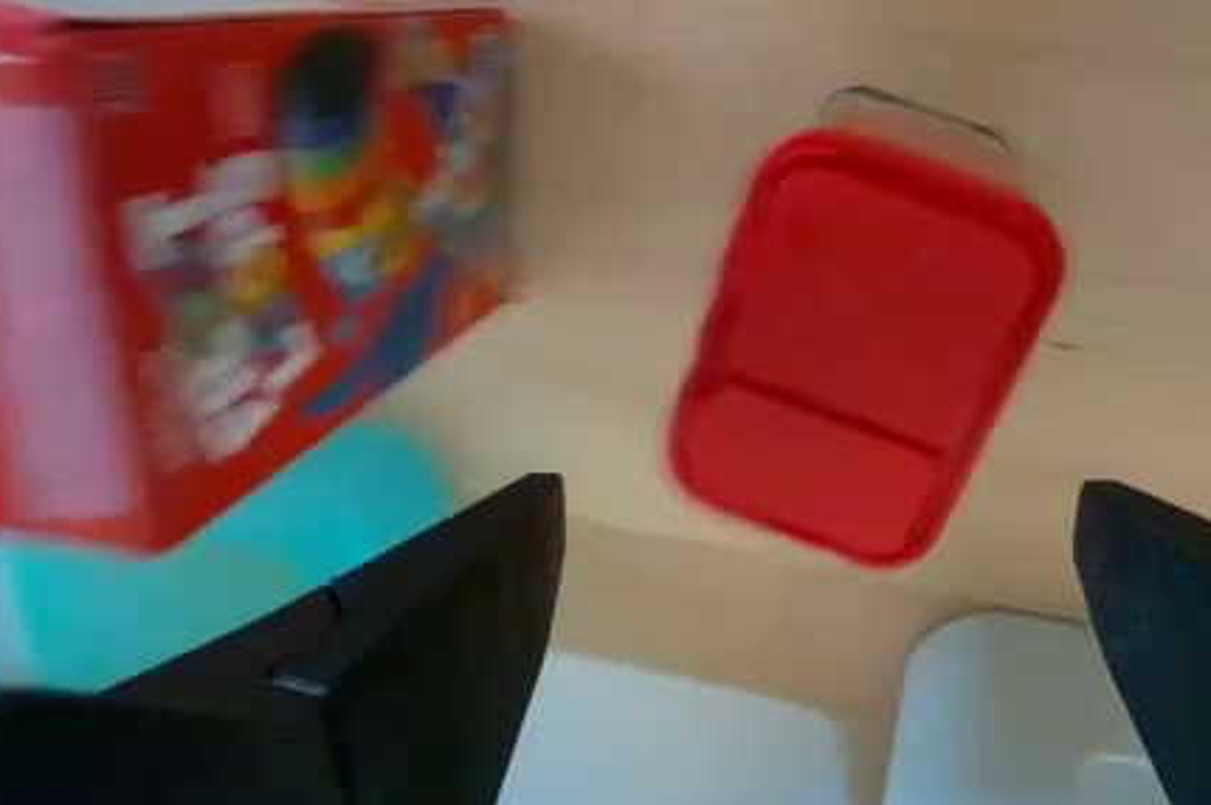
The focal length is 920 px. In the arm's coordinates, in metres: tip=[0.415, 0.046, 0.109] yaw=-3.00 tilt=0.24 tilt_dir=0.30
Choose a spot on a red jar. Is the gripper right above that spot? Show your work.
Red jar: at (871, 347)
Spot straight below the gripper: (851, 401)
Error right in the picture: about 0.002 m
Error up in the picture: about 0.009 m
Picture right, in the arm's axes = (cos(yaw), sin(yaw)) = (cos(-3.00), sin(-3.00)) = (-0.990, -0.141)
Picture up, in the arm's axes = (-sin(yaw), cos(yaw)) = (0.141, -0.990)
Move = error right * picture right + error up * picture up = 0.002 * (-0.990, -0.141) + 0.009 * (0.141, -0.990) = (-0.001, -0.009) m
Goal = tip + move = (0.415, 0.046) + (-0.001, -0.009) = (0.414, 0.037) m
Length of the move = sqrt((-0.001)^2 + (-0.009)^2) = 0.009 m
Lined up (within 0.02 m)? 0.009 < 0.02, so yes
